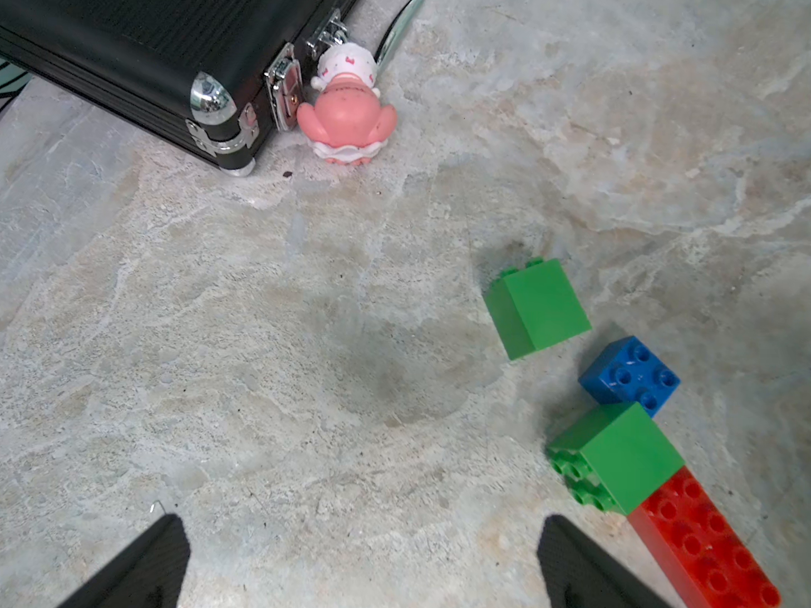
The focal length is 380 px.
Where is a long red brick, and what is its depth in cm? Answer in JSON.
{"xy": [708, 556], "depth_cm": 17.6}
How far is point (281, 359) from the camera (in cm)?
20.9
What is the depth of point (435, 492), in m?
0.195
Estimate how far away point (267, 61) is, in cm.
19.8
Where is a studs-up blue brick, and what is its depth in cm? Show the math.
Pixel: (630, 371)
Endpoints: (608, 404), (655, 355)
Size in the image = √((655 − 608)² + (404 − 355)²) = 68 px
Physical size ≈ 3.5 cm
Depth = focal length × physical size ÷ size in the image = 380 × 3.5 ÷ 68 = 19.6 cm
